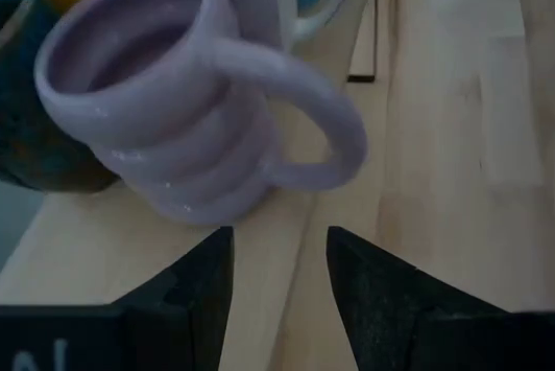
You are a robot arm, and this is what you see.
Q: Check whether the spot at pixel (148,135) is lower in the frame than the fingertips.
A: no
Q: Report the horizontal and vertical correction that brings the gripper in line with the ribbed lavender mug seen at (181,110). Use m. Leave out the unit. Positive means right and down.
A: [-0.035, -0.041]
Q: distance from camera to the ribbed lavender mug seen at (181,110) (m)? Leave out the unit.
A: 0.113
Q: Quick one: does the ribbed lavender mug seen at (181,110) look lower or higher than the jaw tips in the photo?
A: higher
